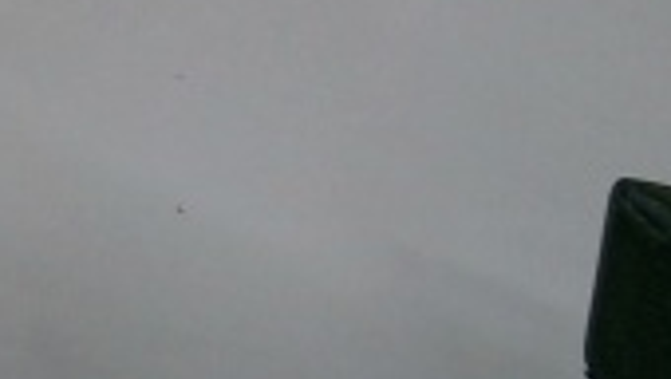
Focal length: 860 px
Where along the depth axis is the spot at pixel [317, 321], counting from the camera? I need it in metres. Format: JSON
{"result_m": 0.138}

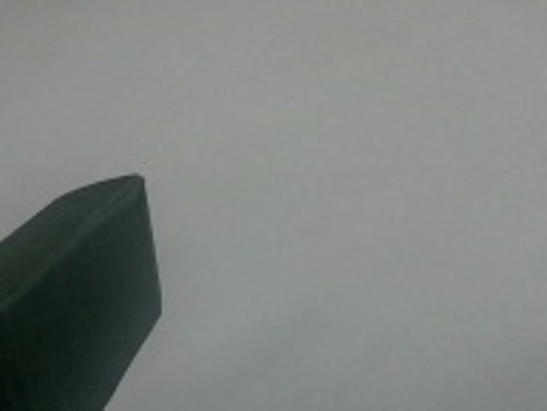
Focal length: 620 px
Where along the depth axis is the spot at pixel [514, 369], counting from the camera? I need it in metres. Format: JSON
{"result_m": 0.146}

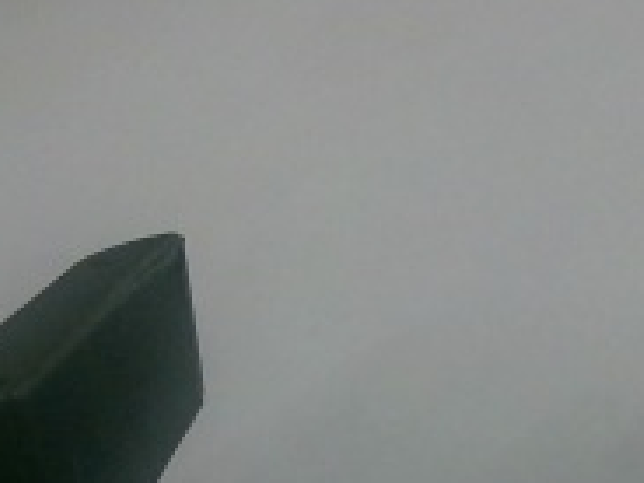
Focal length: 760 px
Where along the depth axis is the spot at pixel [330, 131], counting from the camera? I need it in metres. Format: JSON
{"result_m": 0.247}

